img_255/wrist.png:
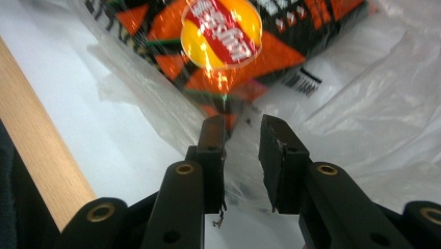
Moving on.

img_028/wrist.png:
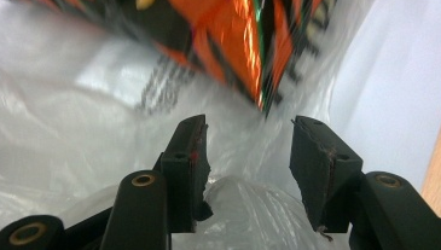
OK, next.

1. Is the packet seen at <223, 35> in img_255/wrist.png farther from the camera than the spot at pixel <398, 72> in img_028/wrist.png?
No.
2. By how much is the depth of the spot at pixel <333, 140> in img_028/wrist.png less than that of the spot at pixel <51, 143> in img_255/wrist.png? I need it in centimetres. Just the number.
8.0
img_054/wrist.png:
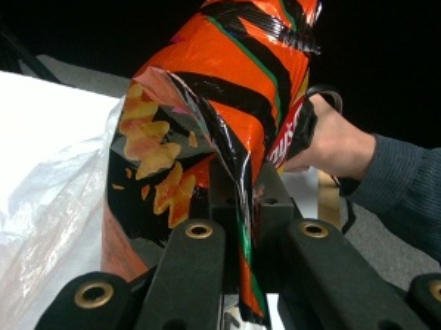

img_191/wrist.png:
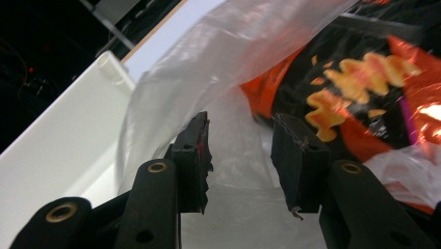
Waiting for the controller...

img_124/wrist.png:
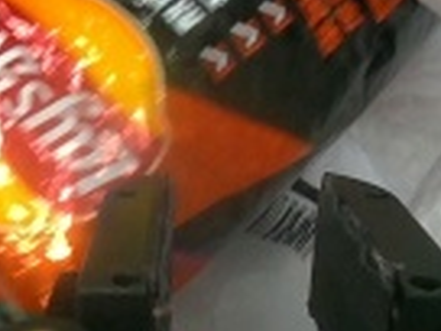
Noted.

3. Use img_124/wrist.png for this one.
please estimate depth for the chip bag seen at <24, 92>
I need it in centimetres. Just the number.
11.6
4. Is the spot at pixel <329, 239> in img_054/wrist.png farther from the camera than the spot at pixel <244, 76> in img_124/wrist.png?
No.
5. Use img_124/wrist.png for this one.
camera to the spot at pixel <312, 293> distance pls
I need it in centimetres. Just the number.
11.0
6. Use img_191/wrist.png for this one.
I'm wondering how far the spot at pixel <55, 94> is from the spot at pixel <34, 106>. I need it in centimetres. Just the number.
14.7
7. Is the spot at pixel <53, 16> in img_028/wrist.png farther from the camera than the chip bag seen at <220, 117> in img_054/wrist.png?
Yes.
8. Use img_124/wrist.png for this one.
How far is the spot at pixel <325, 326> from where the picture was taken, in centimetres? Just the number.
9.9
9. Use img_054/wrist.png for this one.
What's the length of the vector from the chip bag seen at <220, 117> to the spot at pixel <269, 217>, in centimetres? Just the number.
3.0
